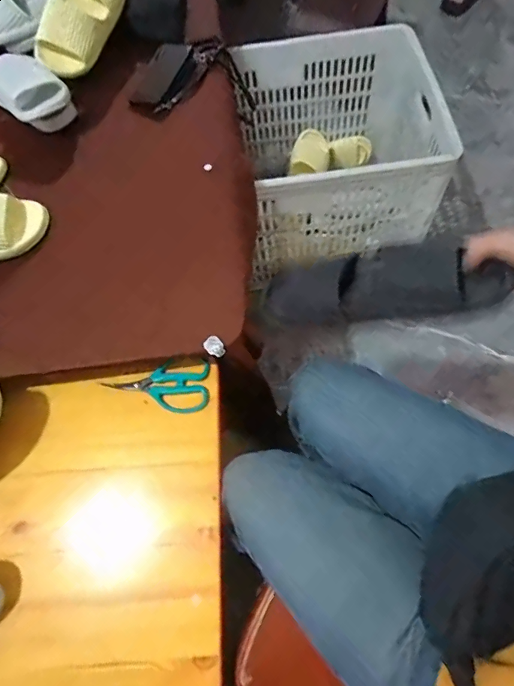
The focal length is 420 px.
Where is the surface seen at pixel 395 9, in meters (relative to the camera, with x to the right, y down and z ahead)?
(0.549, -1.315, 1.641)

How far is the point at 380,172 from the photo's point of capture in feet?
3.010

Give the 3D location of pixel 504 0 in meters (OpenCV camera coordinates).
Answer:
(1.062, -1.469, 1.765)

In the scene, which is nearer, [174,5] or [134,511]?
[134,511]

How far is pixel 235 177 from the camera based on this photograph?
0.807 meters

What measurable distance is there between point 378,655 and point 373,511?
0.139 m

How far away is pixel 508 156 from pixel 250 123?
865mm

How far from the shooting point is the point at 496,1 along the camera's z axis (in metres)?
1.790

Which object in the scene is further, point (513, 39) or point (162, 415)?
point (513, 39)

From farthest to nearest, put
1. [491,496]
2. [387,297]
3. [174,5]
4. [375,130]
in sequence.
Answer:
[375,130]
[174,5]
[387,297]
[491,496]

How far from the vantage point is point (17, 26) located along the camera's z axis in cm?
93.0

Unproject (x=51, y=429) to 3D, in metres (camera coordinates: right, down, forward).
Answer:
(-0.297, 0.125, 0.628)

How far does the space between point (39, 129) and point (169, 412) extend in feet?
2.110

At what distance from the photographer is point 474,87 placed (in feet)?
4.960

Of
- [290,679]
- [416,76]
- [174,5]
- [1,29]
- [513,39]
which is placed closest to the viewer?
[290,679]

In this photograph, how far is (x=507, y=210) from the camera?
1393 millimetres

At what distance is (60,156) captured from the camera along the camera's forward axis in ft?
2.706

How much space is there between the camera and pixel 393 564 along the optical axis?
0.463 metres

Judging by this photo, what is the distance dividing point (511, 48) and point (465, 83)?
0.579 m

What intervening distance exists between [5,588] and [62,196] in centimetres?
59.9

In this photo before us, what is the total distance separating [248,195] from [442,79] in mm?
1129

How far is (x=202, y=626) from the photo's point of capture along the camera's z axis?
50.8cm

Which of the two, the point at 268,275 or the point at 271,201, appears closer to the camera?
the point at 271,201
